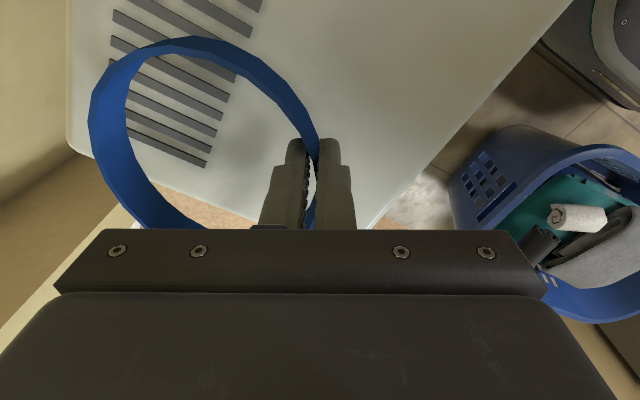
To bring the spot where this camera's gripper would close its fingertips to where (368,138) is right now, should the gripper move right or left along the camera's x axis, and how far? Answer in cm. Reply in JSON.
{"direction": "right", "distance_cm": 3.7}

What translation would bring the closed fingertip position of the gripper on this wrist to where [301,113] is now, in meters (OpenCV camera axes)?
(-0.006, -0.016, -0.023)

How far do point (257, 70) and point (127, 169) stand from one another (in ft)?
0.319

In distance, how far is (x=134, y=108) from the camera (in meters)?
0.194

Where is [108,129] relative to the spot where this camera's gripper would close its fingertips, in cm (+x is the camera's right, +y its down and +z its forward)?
(-10.1, -0.9, -1.9)

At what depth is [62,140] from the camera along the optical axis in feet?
1.375

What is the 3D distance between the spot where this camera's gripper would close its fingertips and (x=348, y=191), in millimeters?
53

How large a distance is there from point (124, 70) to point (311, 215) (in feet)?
0.367

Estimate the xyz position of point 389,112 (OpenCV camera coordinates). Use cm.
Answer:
(4.6, -5.7, 19.1)

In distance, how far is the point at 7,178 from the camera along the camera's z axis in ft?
1.150

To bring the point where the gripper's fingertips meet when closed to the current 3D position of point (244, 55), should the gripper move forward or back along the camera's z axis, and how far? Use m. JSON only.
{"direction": "back", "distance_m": 0.033}

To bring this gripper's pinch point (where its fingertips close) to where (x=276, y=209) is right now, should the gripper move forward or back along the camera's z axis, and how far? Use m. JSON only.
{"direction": "back", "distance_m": 0.056}

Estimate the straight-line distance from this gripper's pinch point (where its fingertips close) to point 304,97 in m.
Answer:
0.048

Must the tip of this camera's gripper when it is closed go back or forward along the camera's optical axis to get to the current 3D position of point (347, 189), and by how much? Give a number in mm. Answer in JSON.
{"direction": "back", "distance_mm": 45}

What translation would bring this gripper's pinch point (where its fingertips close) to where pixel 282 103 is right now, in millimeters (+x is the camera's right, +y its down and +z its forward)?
(-13, -16, -38)

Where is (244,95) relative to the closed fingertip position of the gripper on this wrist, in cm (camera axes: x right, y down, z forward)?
(-4.5, -4.2, 2.5)

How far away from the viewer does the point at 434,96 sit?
0.605 ft

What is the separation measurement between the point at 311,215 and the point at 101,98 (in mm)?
113

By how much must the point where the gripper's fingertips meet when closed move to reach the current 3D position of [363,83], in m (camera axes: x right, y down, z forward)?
(0.030, -0.047, 0.019)

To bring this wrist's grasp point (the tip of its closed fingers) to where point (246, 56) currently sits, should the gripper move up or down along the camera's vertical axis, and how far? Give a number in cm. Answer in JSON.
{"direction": "up", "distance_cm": 3.8}
